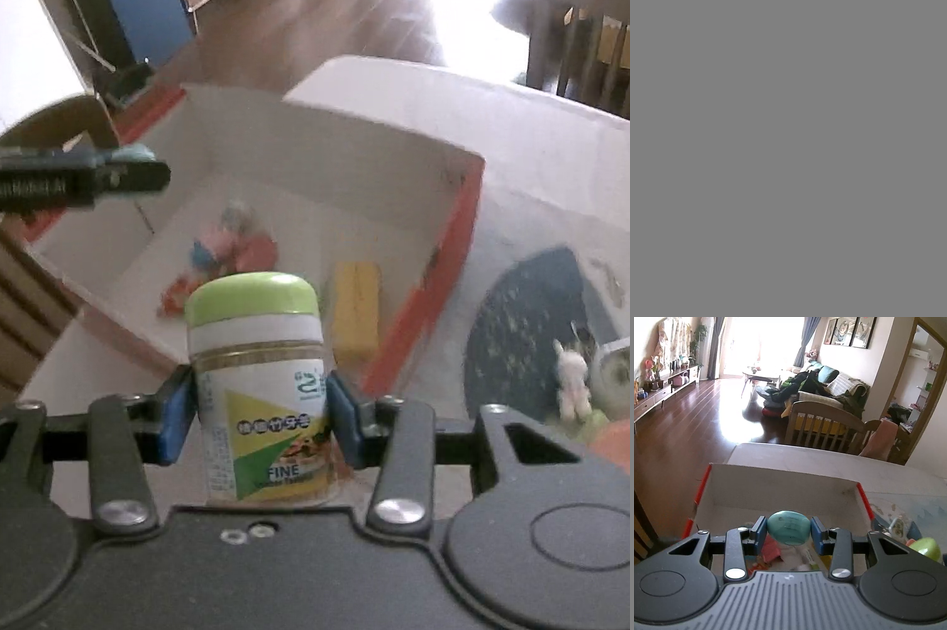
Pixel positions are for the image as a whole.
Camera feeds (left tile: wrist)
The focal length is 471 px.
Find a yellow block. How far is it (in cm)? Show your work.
Location: (357, 311)
Opposite edges: (333, 315), (379, 315)
Span in pixels = 379 - 333 = 46 px
Physical span: about 3.2 cm
Distance from the camera = focal length * physical span / span in pixels = 471 * 3.2 / 46 = 32.8 cm
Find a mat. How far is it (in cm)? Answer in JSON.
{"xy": [525, 317], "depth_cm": 32.0}
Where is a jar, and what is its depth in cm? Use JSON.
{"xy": [258, 380], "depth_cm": 11.8}
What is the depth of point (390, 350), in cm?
23.0
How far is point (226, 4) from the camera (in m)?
2.623
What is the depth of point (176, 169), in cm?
44.7
